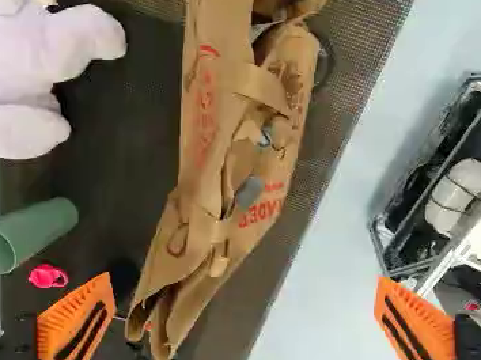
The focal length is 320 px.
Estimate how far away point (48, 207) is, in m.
0.60
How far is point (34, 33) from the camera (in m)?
0.43
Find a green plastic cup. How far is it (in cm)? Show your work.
Pixel: (22, 235)
Edges: (16, 211), (33, 256)
Apparent span = √((33 − 16)² + (256 − 211)²) = 48 px
Actual span ≈ 8.2 cm
Depth = focal length × actual span / apparent span = 320 × 8.2 / 48 = 54.7 cm
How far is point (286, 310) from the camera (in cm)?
141.8
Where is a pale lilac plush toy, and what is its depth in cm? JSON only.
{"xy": [15, 59], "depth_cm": 43.0}
